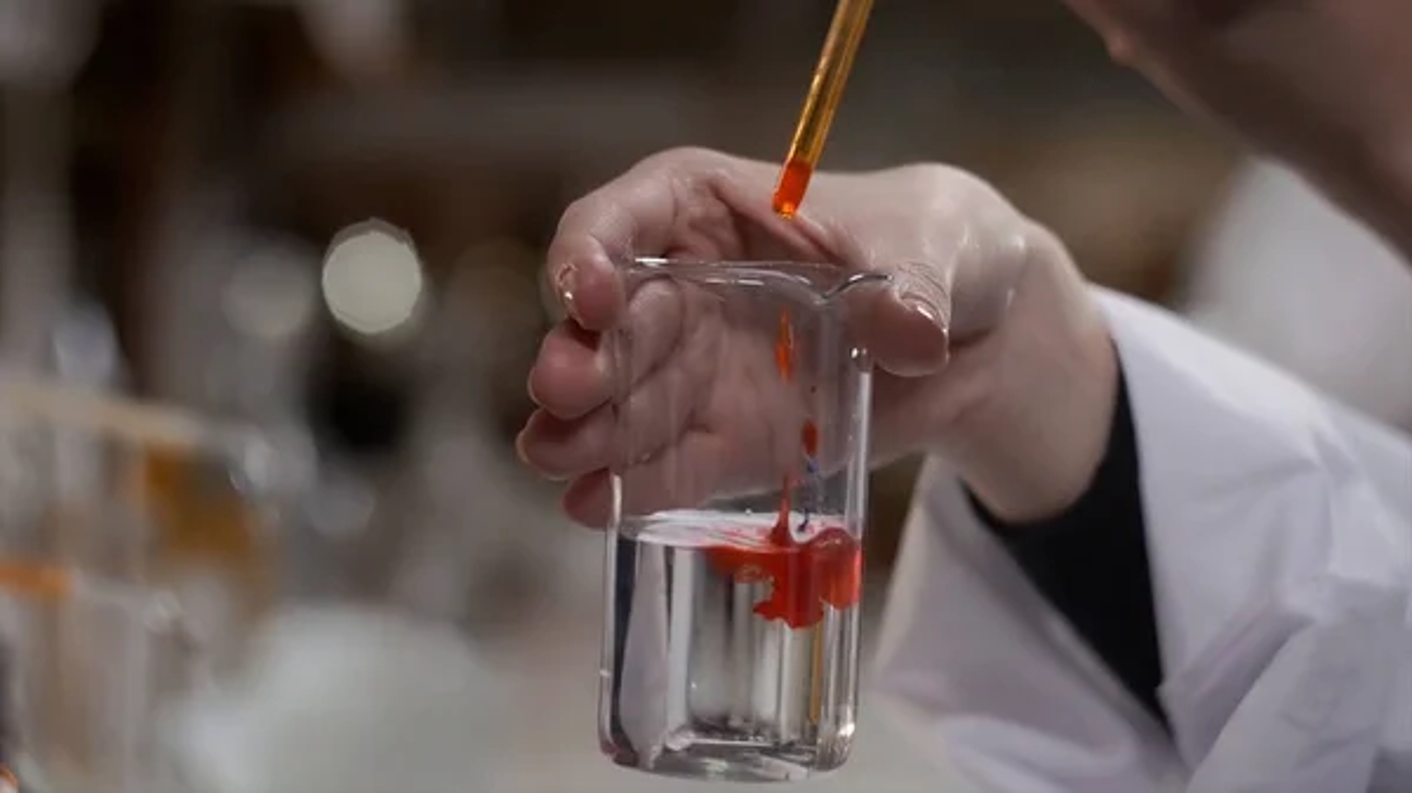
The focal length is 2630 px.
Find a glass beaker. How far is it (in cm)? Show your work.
Location: (737, 518)
Edge pixels: (728, 777), (747, 264)
Apparent size = sqrt((747 - 728)^2 + (777 - 264)^2) = 513 px
Real size ≈ 11.8 cm
Depth = focal length * real size / apparent size = 2630 * 11.8 / 513 = 60.5 cm
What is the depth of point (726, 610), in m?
0.596
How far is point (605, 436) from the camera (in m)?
0.631
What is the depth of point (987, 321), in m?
0.717
